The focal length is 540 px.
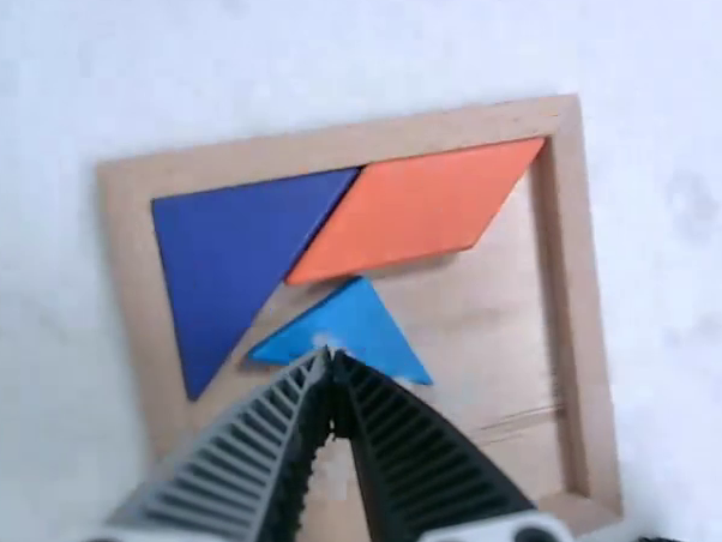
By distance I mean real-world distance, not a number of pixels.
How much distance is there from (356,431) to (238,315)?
4.3 cm

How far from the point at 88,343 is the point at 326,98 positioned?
86 millimetres

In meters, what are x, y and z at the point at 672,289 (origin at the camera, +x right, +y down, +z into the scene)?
(0.096, 0.006, 0.167)

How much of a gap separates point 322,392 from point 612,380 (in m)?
0.098

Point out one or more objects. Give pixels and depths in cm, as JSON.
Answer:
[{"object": "tray", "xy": [572, 283], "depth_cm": 14.9}, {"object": "orange parallelogram", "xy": [420, 211], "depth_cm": 13.5}, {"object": "light blue triangle", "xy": [355, 324], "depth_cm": 14.0}, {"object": "dark blue triangle", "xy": [228, 252], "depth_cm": 12.8}]

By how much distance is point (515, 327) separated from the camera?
15.2 centimetres

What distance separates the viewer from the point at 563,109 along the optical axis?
0.474ft

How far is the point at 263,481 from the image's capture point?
0.088 m

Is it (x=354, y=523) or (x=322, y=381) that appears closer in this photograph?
(x=322, y=381)

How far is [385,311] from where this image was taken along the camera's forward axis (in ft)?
0.466

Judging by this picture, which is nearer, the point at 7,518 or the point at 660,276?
the point at 7,518

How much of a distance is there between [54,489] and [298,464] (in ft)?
0.255

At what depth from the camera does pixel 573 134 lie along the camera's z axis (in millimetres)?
146

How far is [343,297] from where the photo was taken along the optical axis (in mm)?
139

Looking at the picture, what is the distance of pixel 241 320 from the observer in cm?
13.0

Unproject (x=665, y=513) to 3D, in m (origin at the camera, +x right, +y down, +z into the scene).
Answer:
(0.096, 0.077, 0.171)

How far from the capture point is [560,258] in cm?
15.0

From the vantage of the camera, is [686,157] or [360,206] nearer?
[360,206]
